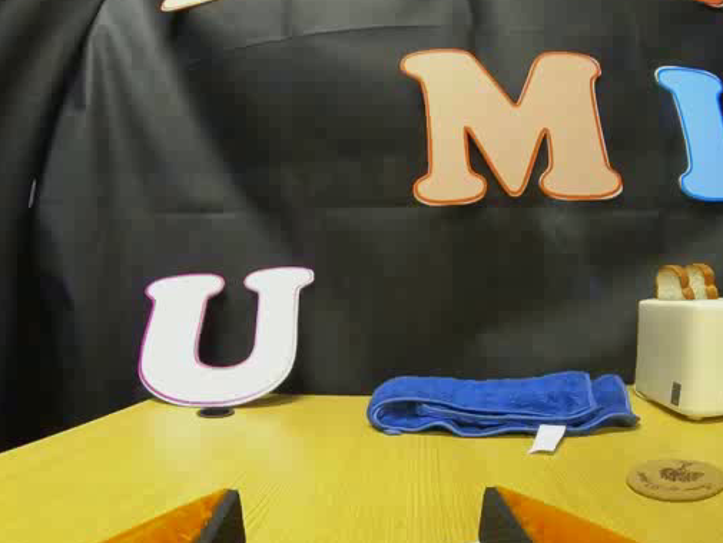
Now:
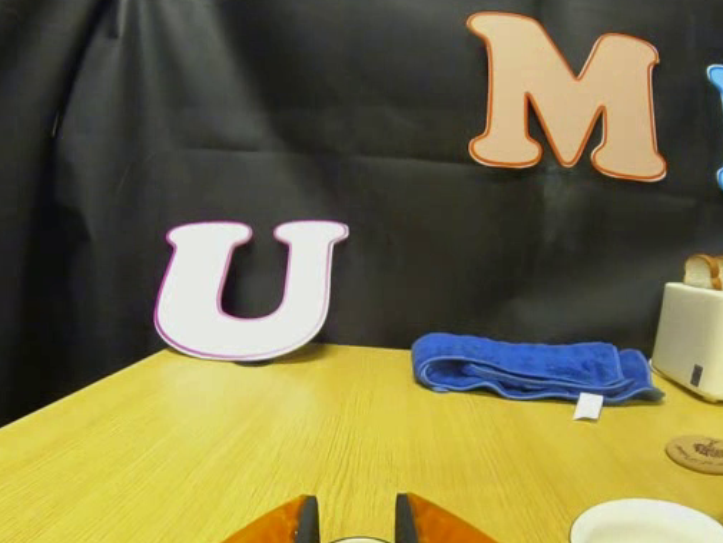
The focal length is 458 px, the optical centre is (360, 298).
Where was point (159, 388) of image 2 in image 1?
[135, 432]
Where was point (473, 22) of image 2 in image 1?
[407, 63]
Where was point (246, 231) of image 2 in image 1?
[219, 282]
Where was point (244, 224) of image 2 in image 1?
[216, 275]
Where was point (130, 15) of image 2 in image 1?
[96, 84]
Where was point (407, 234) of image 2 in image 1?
[369, 280]
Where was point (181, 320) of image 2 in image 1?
[162, 369]
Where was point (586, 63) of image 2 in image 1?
[524, 88]
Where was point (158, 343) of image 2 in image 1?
[142, 393]
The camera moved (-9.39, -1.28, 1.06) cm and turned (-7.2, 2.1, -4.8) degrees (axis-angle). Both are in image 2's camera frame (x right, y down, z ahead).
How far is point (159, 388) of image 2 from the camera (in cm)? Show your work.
Same point in image 1: (135, 432)
Lens distortion: too large to triangulate
Depth ≈ 49.6 cm
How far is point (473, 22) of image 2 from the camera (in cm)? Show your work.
Same point in image 1: (407, 63)
Lens distortion: too large to triangulate
Depth ≈ 69.1 cm
